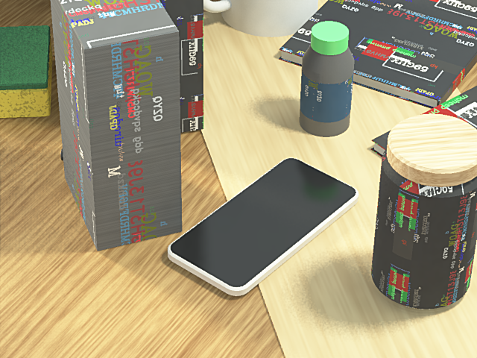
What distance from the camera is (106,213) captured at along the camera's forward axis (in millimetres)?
1046

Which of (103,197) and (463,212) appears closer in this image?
(463,212)

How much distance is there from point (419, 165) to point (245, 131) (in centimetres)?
26.9

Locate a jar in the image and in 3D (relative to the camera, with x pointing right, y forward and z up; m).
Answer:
(426, 212), at (0.127, 0.955, -0.022)

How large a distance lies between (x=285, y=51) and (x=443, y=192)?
0.35 meters

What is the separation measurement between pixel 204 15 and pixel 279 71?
11.4 centimetres

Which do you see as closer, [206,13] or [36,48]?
[36,48]

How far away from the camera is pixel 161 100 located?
39.42 inches

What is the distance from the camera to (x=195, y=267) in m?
1.04

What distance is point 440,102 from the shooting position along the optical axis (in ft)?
3.96

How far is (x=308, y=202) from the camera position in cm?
109.8

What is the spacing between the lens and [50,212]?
1.10 meters

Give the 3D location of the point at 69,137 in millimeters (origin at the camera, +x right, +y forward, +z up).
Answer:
(-128, 1074, 31)

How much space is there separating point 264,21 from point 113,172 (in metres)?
0.32

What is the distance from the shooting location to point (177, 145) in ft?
3.38

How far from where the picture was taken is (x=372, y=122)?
1195 mm

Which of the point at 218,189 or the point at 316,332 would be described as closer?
the point at 316,332

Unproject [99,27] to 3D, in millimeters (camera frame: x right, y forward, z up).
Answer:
(-95, 973, 104)

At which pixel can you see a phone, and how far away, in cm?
[262, 226], 107.5 cm
